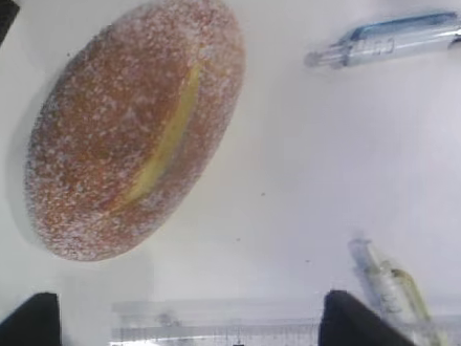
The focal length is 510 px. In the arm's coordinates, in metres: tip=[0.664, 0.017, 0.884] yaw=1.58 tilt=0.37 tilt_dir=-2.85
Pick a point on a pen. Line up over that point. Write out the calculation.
Pen: at (445, 30)
Where the gripper would land: (212, 262)
Error right in the image: about 0.094 m
Error up in the image: about 0.098 m
Image right, in the arm's axes = (cos(yaw), sin(yaw)) = (cos(1.58), sin(1.58)) = (-0.009, 1.000)
Image up, in the arm's axes = (-sin(yaw), cos(yaw)) = (-1.000, -0.009)
Move = error right * image right + error up * image up = 0.094 * (-0.009, 1.000) + 0.098 * (-1.000, -0.009) = (-0.099, 0.093) m
New position = tip + move = (0.664, 0.017) + (-0.099, 0.093) = (0.565, 0.110) m
Length of the move = sqrt((-0.099)^2 + 0.093^2) = 0.136 m
Lined up to begin with (within 0.02 m)? 0.136 >= 0.02, so no
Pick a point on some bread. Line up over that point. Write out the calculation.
Bread: at (135, 114)
Where the gripper would land: (212, 262)
Error right in the image: about -0.023 m
Error up in the image: about 0.056 m
Image right, in the arm's axes = (cos(yaw), sin(yaw)) = (cos(1.58), sin(1.58)) = (-0.009, 1.000)
Image up, in the arm's axes = (-sin(yaw), cos(yaw)) = (-1.000, -0.009)
Move = error right * image right + error up * image up = -0.023 * (-0.009, 1.000) + 0.056 * (-1.000, -0.009) = (-0.056, -0.024) m
New position = tip + move = (0.664, 0.017) + (-0.056, -0.024) = (0.608, -0.007) m
Length of the move = sqrt((-0.056)^2 + (-0.024)^2) = 0.061 m
Lined up to begin with (within 0.02 m)? 0.061 >= 0.02, so no
